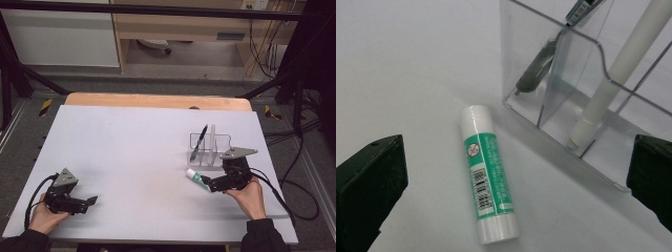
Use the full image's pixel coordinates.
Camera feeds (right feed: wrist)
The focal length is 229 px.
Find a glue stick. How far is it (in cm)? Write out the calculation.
Position in the image: (487, 173)
Edges: (470, 176), (503, 170)
Size in pixels = √((503 - 470)² + (176 - 170)²) = 34 px
Actual size ≈ 2.3 cm
Distance = focal length × actual size / size in pixels = 229 × 2.3 / 34 = 15.5 cm
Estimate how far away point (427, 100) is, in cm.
21.3
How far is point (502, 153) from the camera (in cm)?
18.4
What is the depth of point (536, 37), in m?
0.120
